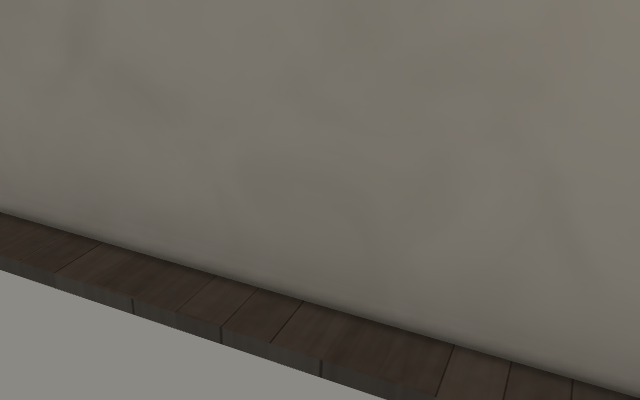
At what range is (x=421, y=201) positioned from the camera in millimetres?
1306

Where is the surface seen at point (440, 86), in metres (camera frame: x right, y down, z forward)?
(0.239, -0.225, 1.193)

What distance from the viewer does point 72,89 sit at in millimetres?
1589

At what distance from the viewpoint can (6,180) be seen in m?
1.839

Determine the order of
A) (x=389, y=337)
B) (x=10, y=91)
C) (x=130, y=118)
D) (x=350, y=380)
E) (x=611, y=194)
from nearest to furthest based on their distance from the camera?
(x=611, y=194) < (x=350, y=380) < (x=389, y=337) < (x=130, y=118) < (x=10, y=91)

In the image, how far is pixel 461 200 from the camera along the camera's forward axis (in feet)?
4.159

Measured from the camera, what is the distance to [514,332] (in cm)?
133.7

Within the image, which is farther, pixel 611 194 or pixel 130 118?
pixel 130 118

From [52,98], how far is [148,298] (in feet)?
1.996

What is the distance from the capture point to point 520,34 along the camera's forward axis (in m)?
1.098

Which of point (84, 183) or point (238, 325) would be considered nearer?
point (238, 325)

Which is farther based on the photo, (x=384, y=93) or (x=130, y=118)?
(x=130, y=118)

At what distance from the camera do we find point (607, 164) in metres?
1.123

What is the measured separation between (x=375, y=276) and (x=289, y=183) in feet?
0.985

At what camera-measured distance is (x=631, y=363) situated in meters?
1.254

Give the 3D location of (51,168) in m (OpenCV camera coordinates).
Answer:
(-0.775, -0.091, 1.738)

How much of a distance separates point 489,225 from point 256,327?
1.942 feet

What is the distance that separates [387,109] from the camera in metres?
1.257

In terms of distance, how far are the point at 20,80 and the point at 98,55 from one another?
30.4cm

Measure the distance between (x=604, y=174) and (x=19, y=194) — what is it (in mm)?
1616

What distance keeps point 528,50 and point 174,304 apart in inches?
39.48

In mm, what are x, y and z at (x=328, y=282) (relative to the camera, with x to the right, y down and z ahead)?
(21, 204, 1492)

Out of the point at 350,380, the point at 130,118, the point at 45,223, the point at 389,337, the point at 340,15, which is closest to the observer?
the point at 340,15
